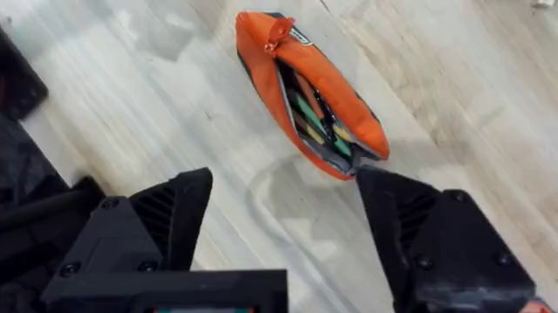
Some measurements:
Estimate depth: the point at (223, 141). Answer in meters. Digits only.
0.440
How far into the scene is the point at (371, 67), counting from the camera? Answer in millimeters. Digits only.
400
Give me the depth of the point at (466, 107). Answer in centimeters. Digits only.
38.8
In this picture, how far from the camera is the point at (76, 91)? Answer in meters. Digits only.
0.466
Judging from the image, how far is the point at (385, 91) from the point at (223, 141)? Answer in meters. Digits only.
0.223
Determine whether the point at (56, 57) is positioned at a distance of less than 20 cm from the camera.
Nope.
